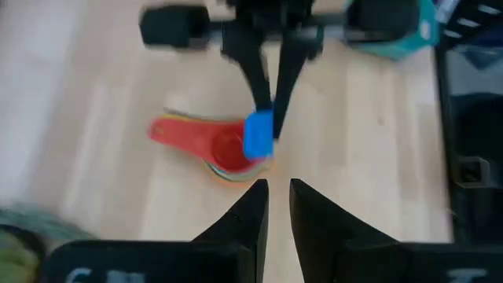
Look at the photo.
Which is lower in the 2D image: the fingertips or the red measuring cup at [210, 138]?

The fingertips are lower in the 2D image.

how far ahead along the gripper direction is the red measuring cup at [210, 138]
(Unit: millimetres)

It's 185 millimetres.

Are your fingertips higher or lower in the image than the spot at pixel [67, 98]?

In the image, the fingertips appear lower than the spot at pixel [67, 98].

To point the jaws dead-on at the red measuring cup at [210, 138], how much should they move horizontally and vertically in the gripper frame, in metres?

Move the gripper 0.062 metres to the left and 0.040 metres down.

